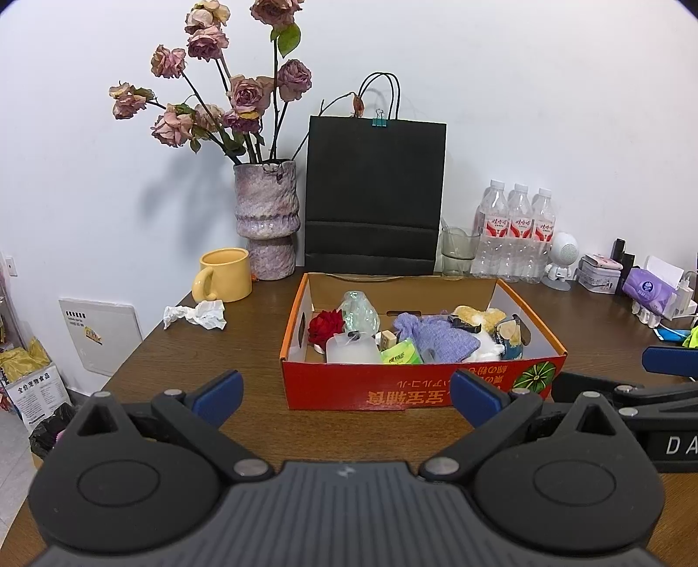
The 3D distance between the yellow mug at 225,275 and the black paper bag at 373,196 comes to 30.6 centimetres.
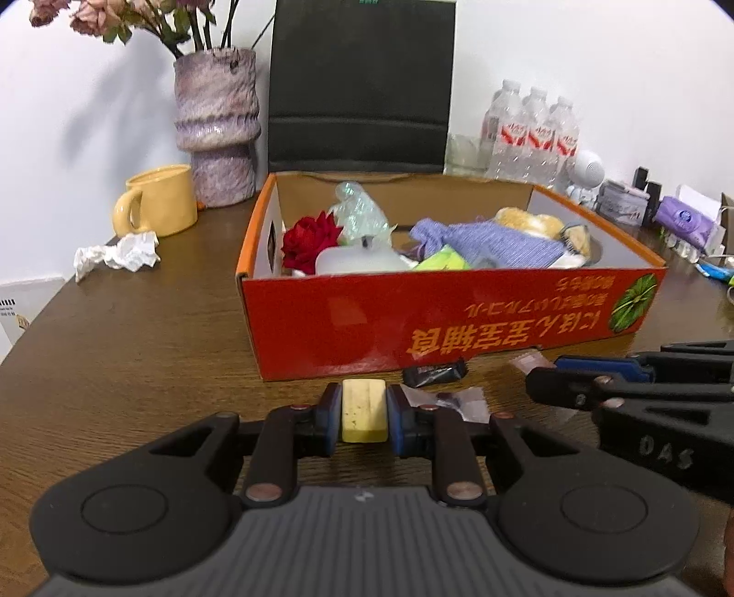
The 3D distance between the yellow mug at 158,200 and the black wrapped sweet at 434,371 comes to 37.5 centimetres.
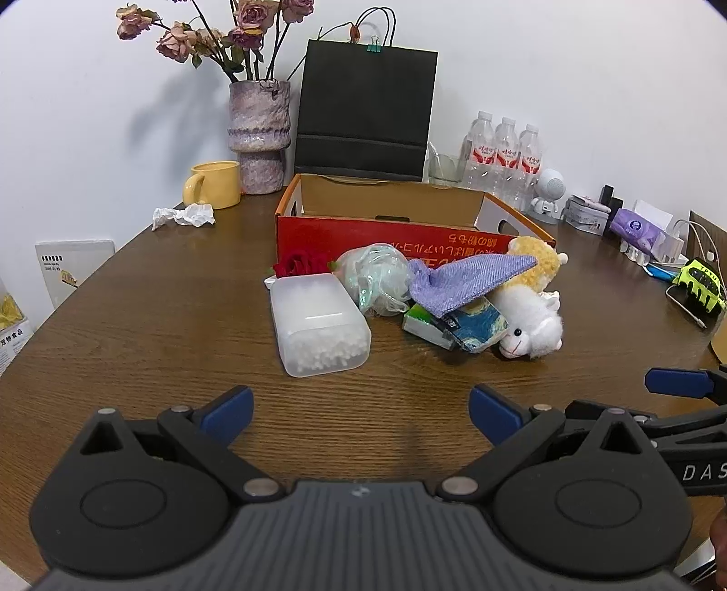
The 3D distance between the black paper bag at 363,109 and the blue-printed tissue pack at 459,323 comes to 50.2 centimetres.
